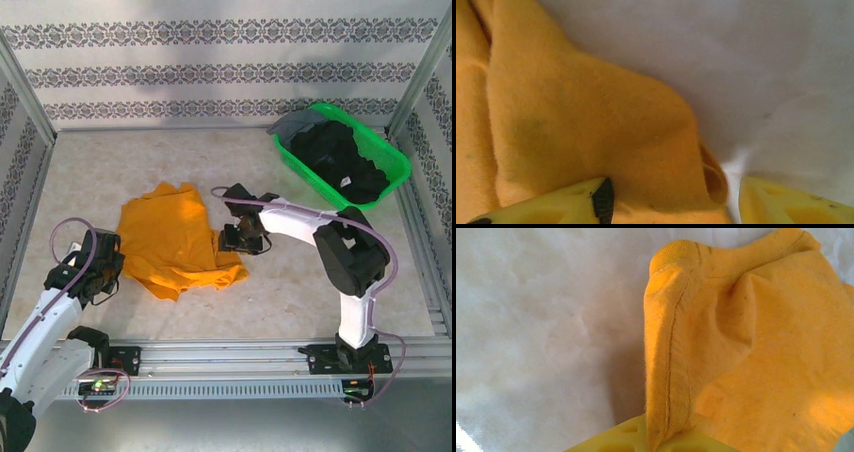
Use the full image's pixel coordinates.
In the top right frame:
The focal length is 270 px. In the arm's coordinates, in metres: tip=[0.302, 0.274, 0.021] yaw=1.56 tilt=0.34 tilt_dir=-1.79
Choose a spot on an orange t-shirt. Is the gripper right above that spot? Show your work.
Orange t-shirt: pixel (592, 126)
Where the gripper would land: (675, 190)
Offset right in the image: about -0.027 m
Offset up in the image: about 0.023 m
Image right, in the arm's axes = (cos(yaw), sin(yaw)) = (cos(1.56), sin(1.56)) = (0.011, 1.000)
Image up, in the arm's axes = (-sin(yaw), cos(yaw)) = (-1.000, 0.011)
Move = offset right * image right + offset up * image up = -0.027 * (0.011, 1.000) + 0.023 * (-1.000, 0.011) = (-0.023, -0.027) m
Goal = tip + move = (0.302, 0.274) + (-0.023, -0.027) = (0.279, 0.247) m
Distance to move = sqrt((-0.023)^2 + (-0.027)^2) = 0.035 m
Lined up (within 0.02 m)? 0.035 >= 0.02, so no
